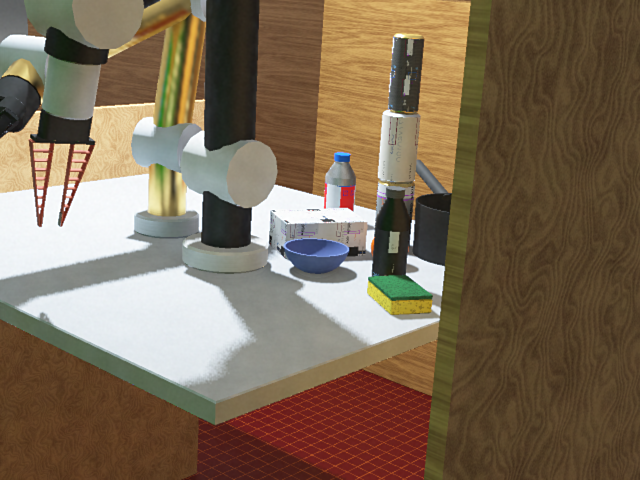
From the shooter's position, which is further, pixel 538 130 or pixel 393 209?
pixel 393 209

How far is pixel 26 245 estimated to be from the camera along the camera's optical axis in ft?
5.549

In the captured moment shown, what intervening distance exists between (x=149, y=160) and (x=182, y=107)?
0.362 ft

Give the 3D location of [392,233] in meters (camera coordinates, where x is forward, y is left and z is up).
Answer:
(1.558, -0.112, 0.010)

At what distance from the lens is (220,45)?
1.539m

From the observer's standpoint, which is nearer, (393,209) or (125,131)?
(393,209)

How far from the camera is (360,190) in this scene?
3299 mm

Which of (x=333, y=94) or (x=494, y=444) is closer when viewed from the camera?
(x=494, y=444)

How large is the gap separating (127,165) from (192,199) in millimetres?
252

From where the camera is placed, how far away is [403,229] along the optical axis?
1561 millimetres

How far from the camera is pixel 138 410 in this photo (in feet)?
8.046

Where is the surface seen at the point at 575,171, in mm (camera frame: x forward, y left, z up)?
(983, -249, 67)

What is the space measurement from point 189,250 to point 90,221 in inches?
13.17

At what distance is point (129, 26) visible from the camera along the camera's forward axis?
130.6 centimetres

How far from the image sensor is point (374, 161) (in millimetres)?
3241

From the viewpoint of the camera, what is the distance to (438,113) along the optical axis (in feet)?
9.995

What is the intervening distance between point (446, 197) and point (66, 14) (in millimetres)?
834
